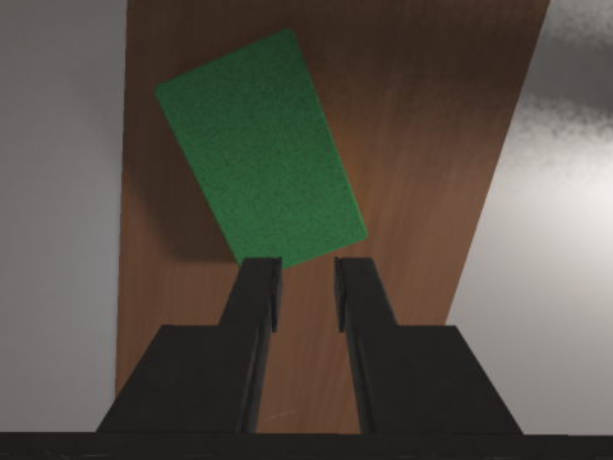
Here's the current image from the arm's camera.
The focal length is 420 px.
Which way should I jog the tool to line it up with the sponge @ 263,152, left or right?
left

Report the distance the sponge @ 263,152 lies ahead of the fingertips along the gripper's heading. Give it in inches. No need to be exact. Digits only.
3

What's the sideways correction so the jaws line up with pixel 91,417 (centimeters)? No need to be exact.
15 to the left

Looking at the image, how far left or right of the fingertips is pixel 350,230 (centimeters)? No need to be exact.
2 to the right

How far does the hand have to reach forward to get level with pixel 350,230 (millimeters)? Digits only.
78

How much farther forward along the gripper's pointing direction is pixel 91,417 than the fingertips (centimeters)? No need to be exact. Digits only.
10

